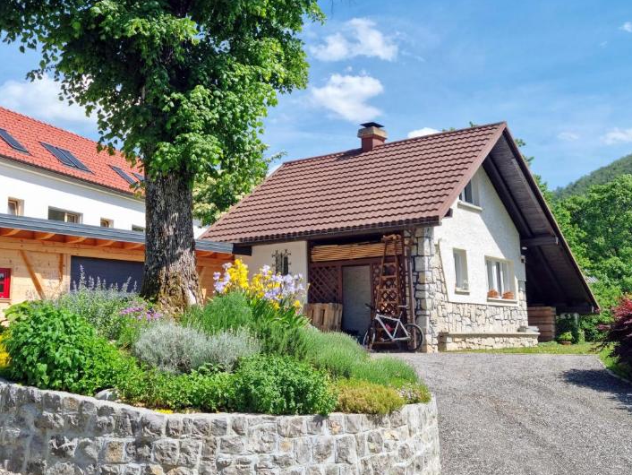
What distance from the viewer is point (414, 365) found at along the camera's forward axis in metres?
12.4

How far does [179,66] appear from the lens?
10.4 metres

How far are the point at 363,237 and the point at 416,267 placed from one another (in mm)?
1656

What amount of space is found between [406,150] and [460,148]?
1.65m

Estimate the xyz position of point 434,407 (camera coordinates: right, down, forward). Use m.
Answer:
(1.31, 1.88, 8.15)

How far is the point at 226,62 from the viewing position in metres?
10.00

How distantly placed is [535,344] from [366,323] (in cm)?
535

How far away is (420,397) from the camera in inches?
310

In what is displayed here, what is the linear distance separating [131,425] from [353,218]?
1122cm

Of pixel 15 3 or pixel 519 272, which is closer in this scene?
pixel 15 3

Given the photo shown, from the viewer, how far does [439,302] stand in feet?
52.8

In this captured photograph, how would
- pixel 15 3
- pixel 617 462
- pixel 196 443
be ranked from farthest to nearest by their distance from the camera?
pixel 15 3 → pixel 617 462 → pixel 196 443

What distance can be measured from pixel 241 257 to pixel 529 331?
8.07m

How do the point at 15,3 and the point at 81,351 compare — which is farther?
the point at 15,3

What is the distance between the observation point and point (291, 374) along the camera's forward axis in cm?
658

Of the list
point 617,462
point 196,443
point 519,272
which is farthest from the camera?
point 519,272

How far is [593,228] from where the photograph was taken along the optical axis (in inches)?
1649

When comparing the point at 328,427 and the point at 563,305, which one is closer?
the point at 328,427

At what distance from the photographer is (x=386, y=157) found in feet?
62.9

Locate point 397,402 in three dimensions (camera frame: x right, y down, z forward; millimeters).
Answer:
(797, 1615, 7164)

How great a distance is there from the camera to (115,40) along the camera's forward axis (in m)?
10.1

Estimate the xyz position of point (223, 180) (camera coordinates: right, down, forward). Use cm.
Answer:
(-146, -90, 1117)

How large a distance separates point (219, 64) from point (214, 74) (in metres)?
0.26
